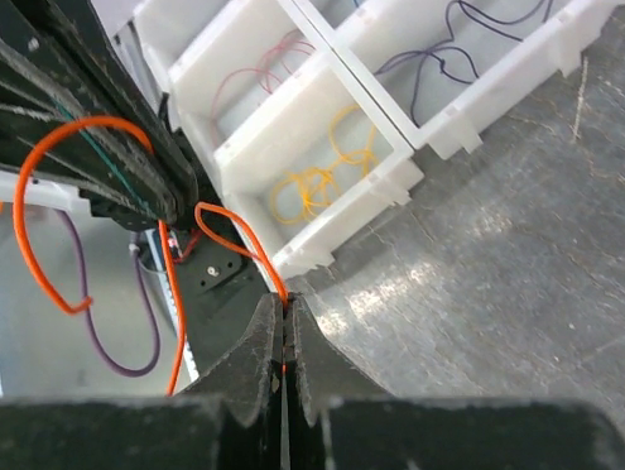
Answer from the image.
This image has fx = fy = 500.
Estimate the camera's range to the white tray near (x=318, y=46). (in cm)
41.8
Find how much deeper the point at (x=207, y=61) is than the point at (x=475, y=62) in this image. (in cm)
6.8
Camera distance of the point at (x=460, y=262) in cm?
41.1
